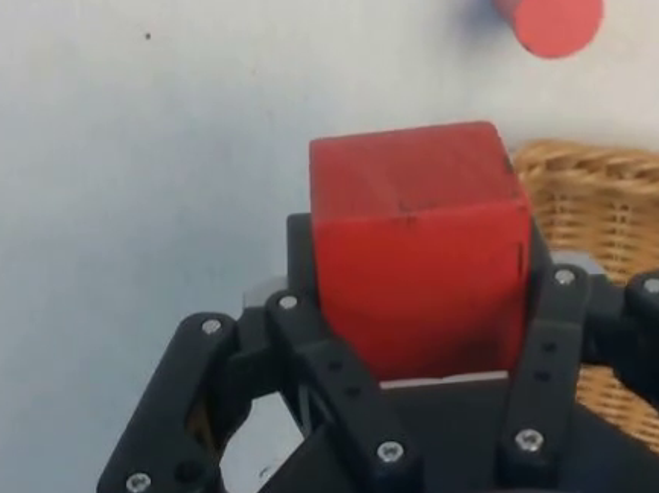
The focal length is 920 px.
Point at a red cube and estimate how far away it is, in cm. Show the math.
Location: (419, 239)
Opposite edges: (316, 262), (530, 243)
Apparent size = sqrt((530 - 316)**2 + (262 - 243)**2) = 215 px
True size ~ 4.2 cm
Depth = focal length * true size / apparent size = 920 * 4.2 / 215 = 18.0 cm
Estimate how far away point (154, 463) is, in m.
0.15
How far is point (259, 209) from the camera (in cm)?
40.3
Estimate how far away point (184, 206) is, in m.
0.40
